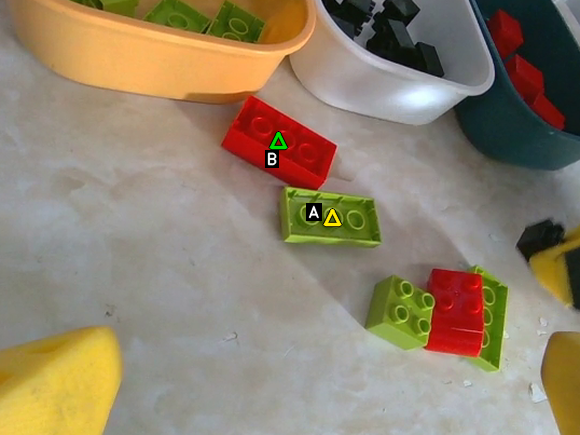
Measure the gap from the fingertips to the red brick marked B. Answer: ~7.1in.
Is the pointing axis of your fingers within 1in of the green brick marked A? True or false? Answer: False.
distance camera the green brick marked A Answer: ~10.3in.
